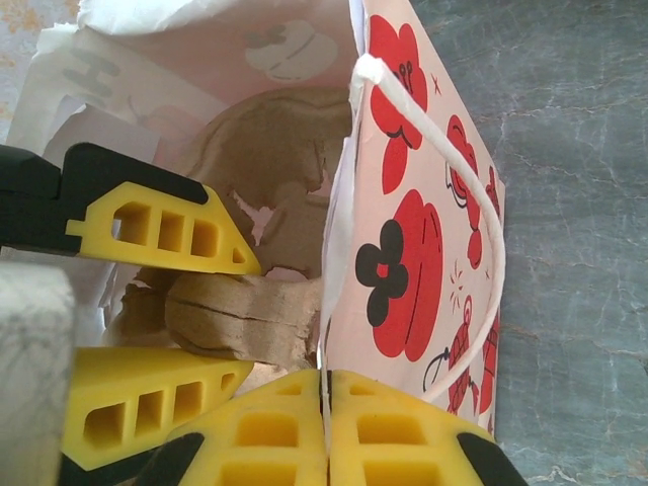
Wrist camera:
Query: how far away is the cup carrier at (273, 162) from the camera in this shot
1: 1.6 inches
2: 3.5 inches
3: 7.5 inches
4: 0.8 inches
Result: 3
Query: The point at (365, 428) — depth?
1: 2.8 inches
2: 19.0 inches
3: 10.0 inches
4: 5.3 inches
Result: 1
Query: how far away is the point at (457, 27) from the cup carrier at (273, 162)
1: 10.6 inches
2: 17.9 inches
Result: 1
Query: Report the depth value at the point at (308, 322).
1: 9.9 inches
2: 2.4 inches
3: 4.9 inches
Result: 3
